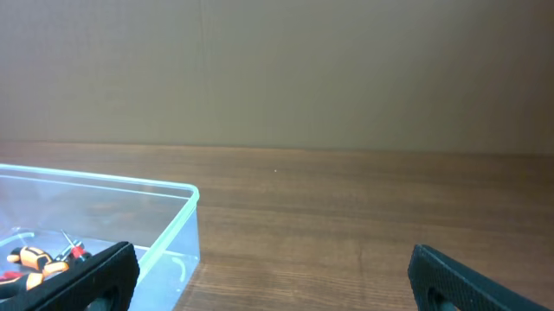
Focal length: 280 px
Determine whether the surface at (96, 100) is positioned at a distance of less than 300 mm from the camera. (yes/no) no
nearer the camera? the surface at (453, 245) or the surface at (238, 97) the surface at (453, 245)
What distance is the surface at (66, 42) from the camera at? 600 mm
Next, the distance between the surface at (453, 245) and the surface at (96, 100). 750 mm
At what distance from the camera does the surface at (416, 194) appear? 466 mm
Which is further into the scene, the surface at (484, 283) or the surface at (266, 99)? the surface at (266, 99)
